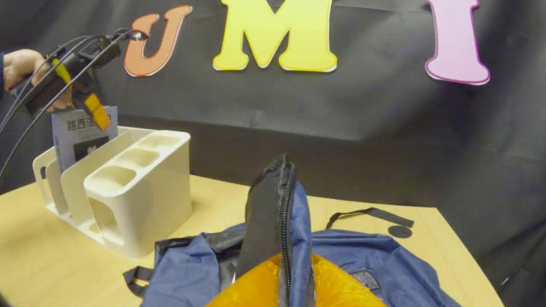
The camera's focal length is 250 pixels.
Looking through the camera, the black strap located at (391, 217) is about 21.1 inches away.
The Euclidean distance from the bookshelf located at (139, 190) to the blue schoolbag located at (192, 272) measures 6.2 inches.
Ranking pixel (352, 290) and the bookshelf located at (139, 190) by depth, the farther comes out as the bookshelf located at (139, 190).
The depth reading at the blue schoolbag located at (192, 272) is 11.9 inches.
